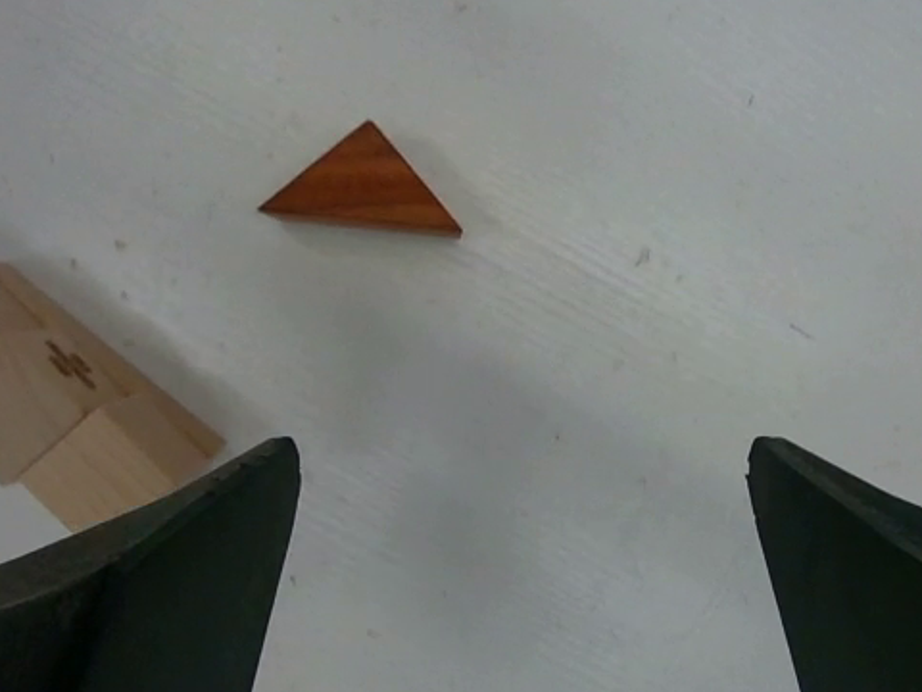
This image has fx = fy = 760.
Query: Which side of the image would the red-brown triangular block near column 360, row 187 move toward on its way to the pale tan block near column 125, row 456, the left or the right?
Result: left
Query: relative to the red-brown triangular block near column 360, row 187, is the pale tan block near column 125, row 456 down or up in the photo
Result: down
